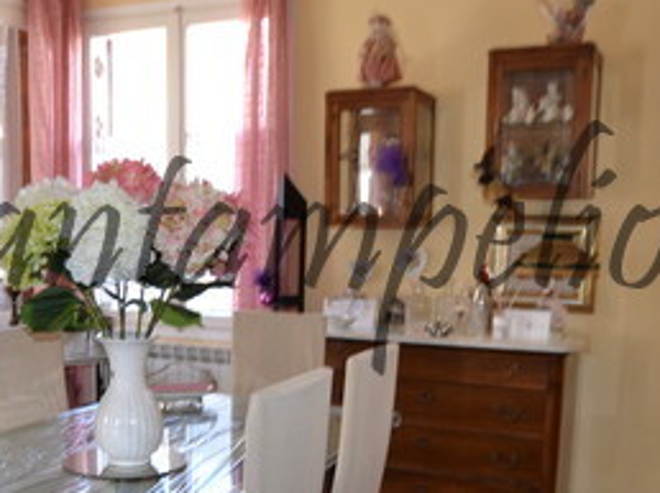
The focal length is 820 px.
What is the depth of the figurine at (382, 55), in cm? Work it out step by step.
Endpoints: (380, 13), (380, 87)
Physical span ≈ 31.3 cm
Apparent span = 87 - 13 = 74 px
Depth = focal length × physical span / apparent span = 820 × 31.3 / 74 = 346.8 cm
